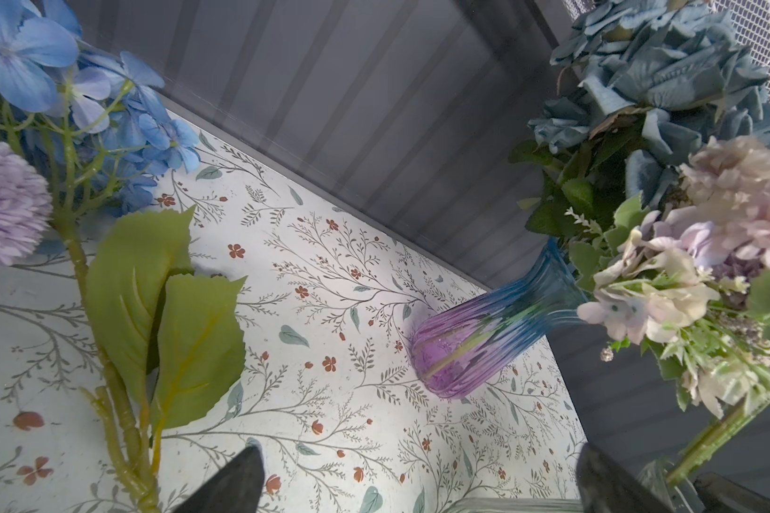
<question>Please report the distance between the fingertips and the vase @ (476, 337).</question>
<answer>Approx. 28.5 cm.</answer>
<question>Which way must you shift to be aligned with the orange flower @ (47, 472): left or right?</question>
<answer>Left.</answer>
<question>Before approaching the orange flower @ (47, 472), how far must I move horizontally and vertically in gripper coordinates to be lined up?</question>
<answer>Left 20.2 cm and down 7.6 cm.</answer>
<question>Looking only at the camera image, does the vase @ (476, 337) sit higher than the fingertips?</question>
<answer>Yes.</answer>
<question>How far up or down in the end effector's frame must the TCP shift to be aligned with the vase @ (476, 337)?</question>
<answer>Down 13.3 cm.</answer>
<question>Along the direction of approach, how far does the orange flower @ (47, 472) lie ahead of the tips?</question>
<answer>Approx. 5.1 cm.</answer>
